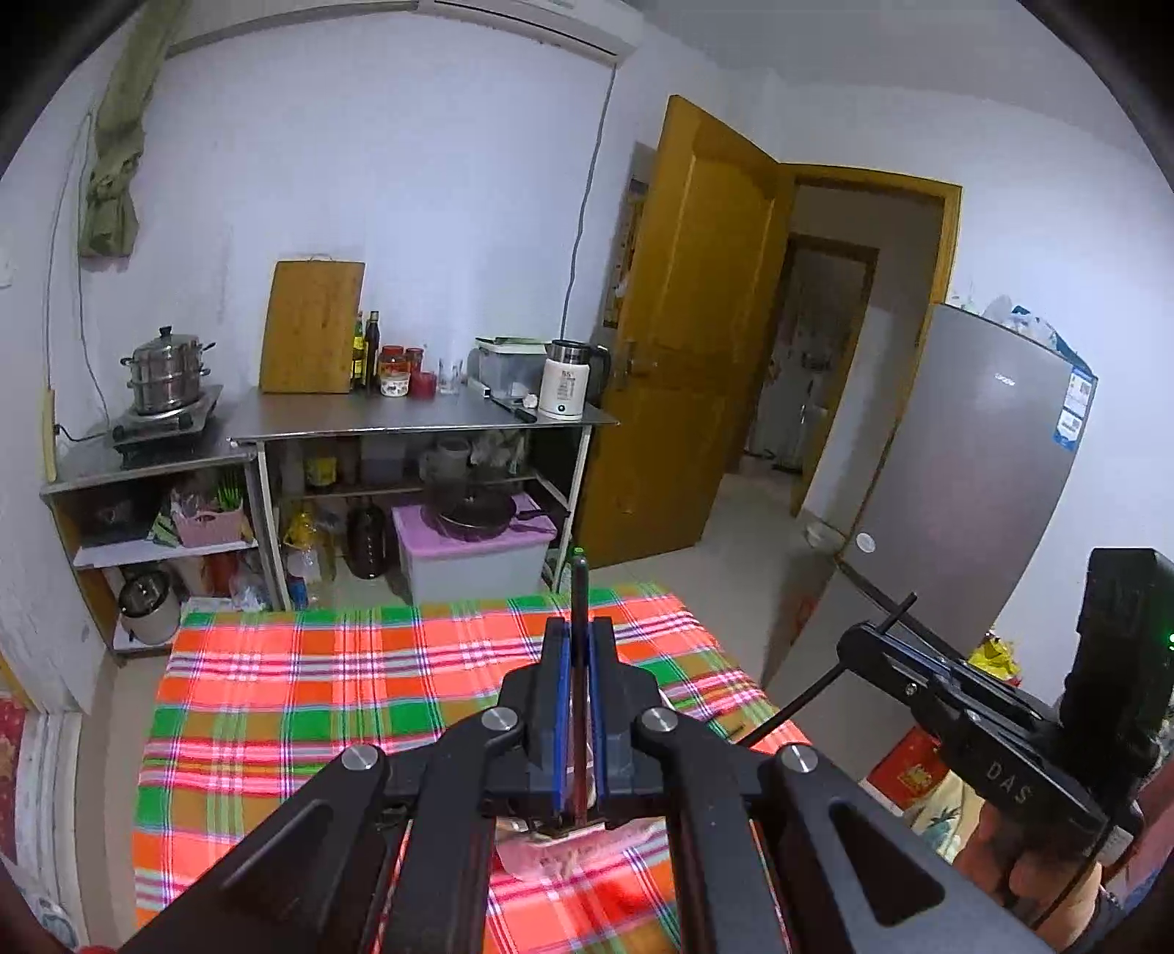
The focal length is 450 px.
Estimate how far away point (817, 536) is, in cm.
263.9
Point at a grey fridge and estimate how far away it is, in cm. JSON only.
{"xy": [963, 511], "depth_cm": 79.3}
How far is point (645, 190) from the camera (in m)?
1.541
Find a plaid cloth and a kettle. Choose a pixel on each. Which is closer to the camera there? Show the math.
Plaid cloth: at (263, 697), depth ≈ 37.8 cm
Kettle: at (569, 359), depth ≈ 132.6 cm
Compare the depths: 37.8 < 132.6
Closer to the camera: plaid cloth
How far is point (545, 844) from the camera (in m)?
0.246
